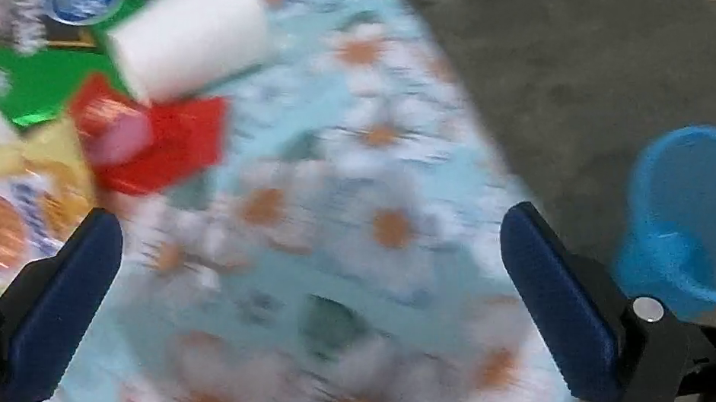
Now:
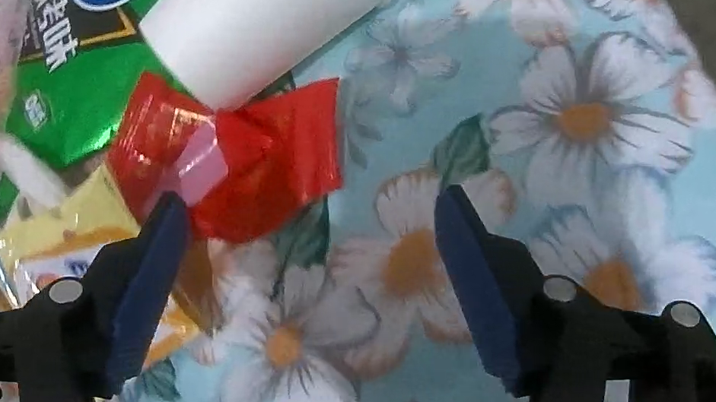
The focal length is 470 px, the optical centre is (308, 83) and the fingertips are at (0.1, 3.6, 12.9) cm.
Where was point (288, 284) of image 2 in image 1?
[177, 222]
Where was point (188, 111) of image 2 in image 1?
[121, 104]
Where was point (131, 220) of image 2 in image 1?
[75, 158]
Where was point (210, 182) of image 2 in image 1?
[129, 153]
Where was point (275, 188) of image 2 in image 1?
[174, 160]
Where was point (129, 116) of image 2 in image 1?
[75, 101]
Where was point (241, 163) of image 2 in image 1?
[156, 139]
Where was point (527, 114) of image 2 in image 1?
[345, 131]
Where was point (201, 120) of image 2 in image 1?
[129, 112]
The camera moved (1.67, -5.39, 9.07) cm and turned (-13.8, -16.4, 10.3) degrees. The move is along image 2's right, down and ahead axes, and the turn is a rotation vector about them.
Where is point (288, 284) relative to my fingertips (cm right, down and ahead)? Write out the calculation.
Same point in image 1: (177, 222)
Lens distortion: small
Corrected for the turn = (177, 222) rotated by (13.8, 16.4, -10.3) degrees = (332, 110)
Parallax in y = 110 - 284 = -174 px
Pixels from centre = 110 - 83 = 27 px
Depth = (focal length × move down - pixels from centre × move ahead) / parallax = (470 × (-5.39) - 27 × 9.07) / (-174) = (-2533.3 - 244.89) / (-174) = -2778.19 / (-174) = 16.0 cm
Right of the camera ≈ -0.7 cm
Down from the camera ≈ 7.3 cm
From the fingertips = (right, down, depth) - fingertips = (-0.7, 7.3, 16.0) - (0.1, 3.6, 12.9) = (-0.8, 3.7, 3.1) cm
Is that point where the fingertips would close? no
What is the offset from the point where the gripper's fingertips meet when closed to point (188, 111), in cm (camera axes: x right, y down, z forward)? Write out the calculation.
Same point in image 1: (121, 104)
Lens distortion: small
Corrected for the turn = (121, 104) rotated by (13.8, 16.4, -10.3) degrees = (259, 12)
Parallax in y = 12 - 111 = -99 px
Pixels from centre = 12 - 83 = -71 px
Depth = (focal length × move down - pixels from centre × move ahead) / parallax = (470 × (-5.39) - (-71) × 9.07) / (-99) = (-2533.3 - (-643.97)) / (-99) = -1889.33 / (-99) = 19.1 cm
Right of the camera = (x - centre x) × depth / focal length = (188 - 308) × 19.1 / 470 = -4.9 cm
Down from the camera = (y - centre y) × depth / focal length = (111 - 83) × 19.1 / 470 = 1.1 cm
From the fingertips = (right, down, depth) - fingertips = (-4.9, 1.1, 19.1) - (0.1, 3.6, 12.9) = (-5.0, -2.5, 6.2) cm
Is that point where the fingertips would close? no
